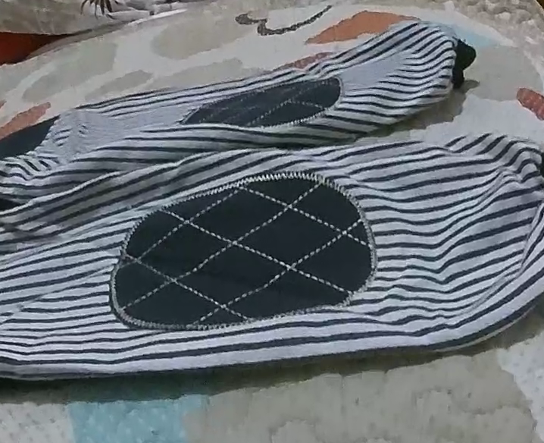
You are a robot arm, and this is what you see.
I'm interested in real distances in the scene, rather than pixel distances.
**Next, the distance between the spot at pixel (x=211, y=139) and the spot at pixel (x=338, y=255).**
~103 millimeters

**Checking: how far is the spot at pixel (x=359, y=307) from my camera right now?**
~158 millimeters

**Tell me the distance from the camera to the spot at pixel (x=336, y=253).**
~182 millimeters

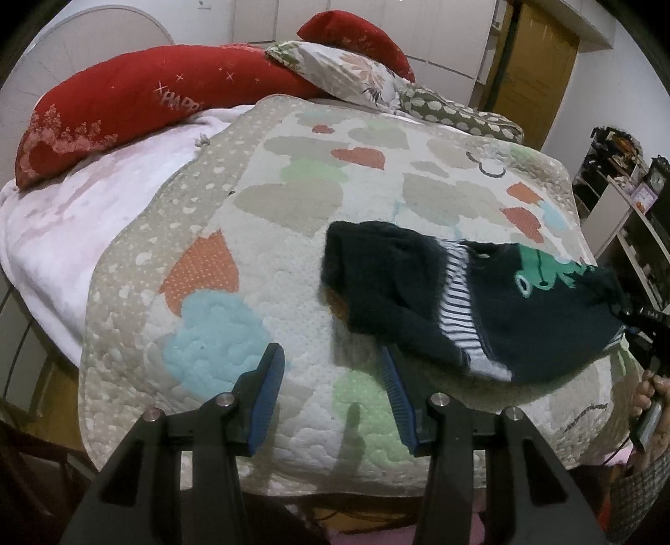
**Next, the distance between the spot at pixel (x=458, y=123) and the spot at pixel (x=187, y=190).**
~743 millimeters

**Checking: how far is the spot at pixel (x=333, y=267) from my camera right now?**
~202 millimeters

**Tell me the distance from the camera to the spot at pixel (x=515, y=401).**
~166 millimeters

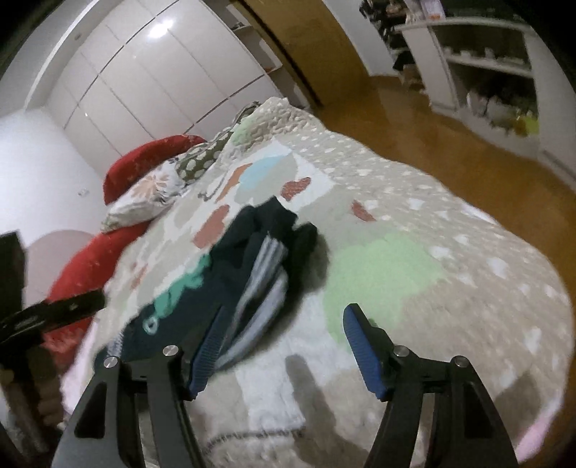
**Next, the distance between the spot at pixel (x=194, y=220) and the spot at pixel (x=446, y=202).**
~445 millimeters

**Checking: how far is the spot at pixel (x=234, y=76) from my camera right now?**
~1554 millimeters

**Tell me the distance from the camera to the spot at pixel (x=446, y=202).**
~154 millimeters

